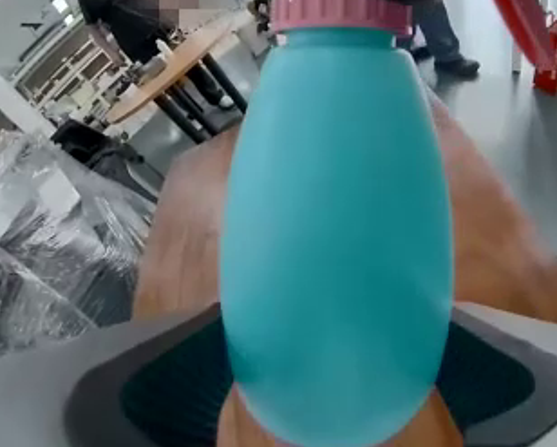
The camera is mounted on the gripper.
Camera-to-spot at [310, 312] range? In feet, please.
=> 0.2
In this picture, how far from the camera is the spot at [118, 75]? In feet, please.
=> 9.8
So how far away from us is the spot at [127, 192] in this picture? In feet, please.
=> 3.1
Along the viewing direction, how far away is the spot at [190, 125]? In feet, please.
=> 5.4
Depth difference? the spot at [259, 26] vs. the spot at [449, 33]. In feet, please.
=> 4.7
